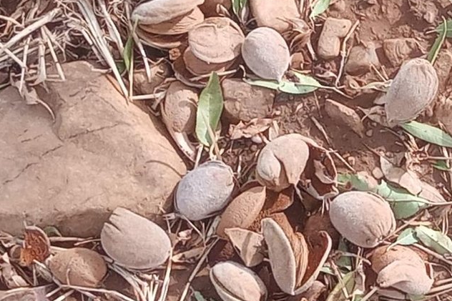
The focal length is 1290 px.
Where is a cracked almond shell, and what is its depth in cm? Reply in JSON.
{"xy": [411, 91], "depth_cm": 65.3}
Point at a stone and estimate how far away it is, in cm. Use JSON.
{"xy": [68, 154], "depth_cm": 66.0}
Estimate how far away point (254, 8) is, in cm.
67.9
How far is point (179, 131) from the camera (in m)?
0.667
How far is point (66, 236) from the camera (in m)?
0.656
